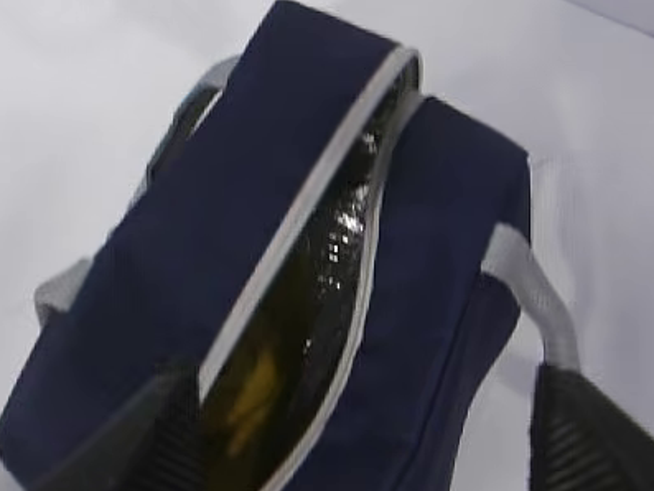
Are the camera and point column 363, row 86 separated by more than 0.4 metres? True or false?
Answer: false
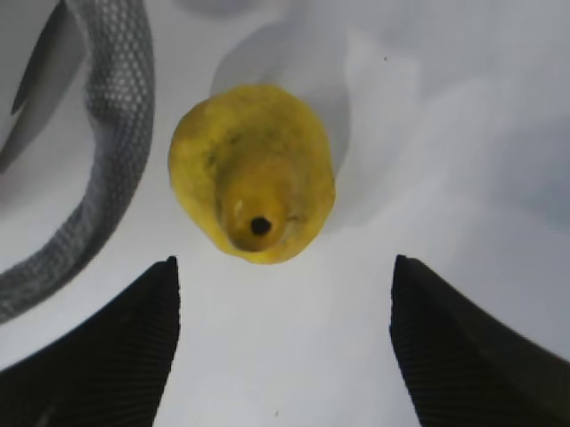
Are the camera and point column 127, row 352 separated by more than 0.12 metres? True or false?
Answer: false
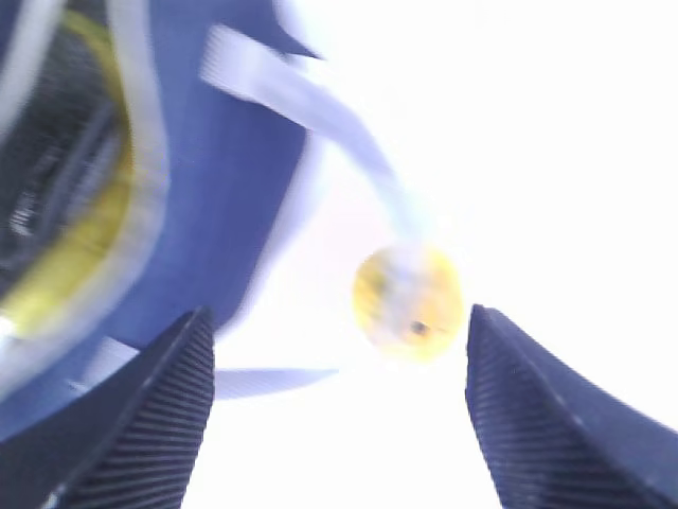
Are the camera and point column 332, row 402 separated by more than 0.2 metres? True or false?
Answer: true
